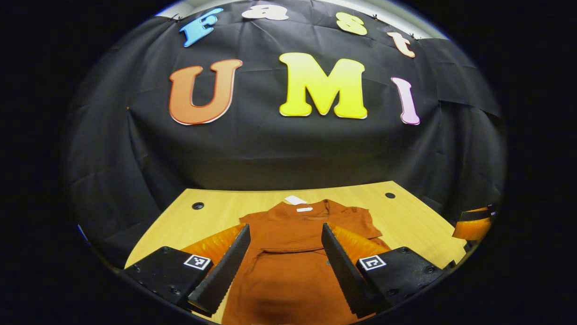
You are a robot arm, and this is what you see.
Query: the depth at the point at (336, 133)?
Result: 541mm
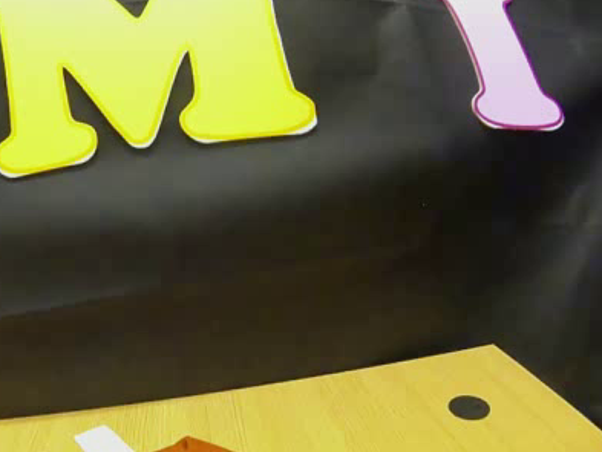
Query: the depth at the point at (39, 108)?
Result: 458mm
